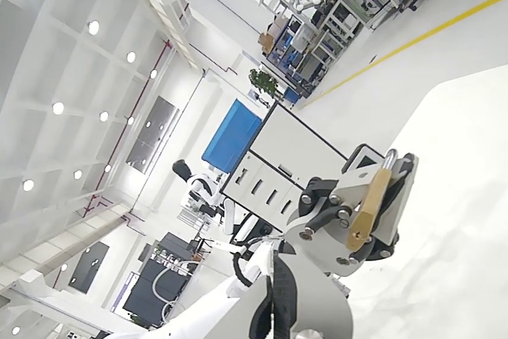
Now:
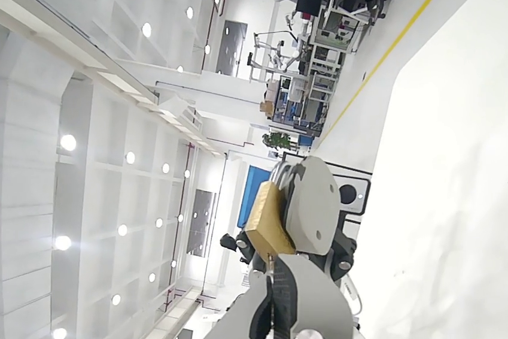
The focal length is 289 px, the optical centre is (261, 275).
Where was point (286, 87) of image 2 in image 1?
[293, 30]
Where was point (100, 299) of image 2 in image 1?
[8, 178]
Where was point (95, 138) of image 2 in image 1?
out of view
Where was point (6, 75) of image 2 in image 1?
out of view
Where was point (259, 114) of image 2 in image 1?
[256, 45]
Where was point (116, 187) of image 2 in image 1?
[67, 54]
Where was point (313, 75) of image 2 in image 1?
[324, 31]
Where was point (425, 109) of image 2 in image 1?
[451, 129]
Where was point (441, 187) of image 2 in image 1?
[444, 206]
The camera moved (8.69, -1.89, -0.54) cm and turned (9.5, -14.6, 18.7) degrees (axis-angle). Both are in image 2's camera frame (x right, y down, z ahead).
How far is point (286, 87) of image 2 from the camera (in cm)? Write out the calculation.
Same point in image 1: (293, 30)
Lens distortion: too large to triangulate
Depth ≈ 548.8 cm
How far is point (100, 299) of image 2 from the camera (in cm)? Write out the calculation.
Same point in image 1: (8, 178)
Lens distortion: too large to triangulate
Depth ≈ 492.1 cm
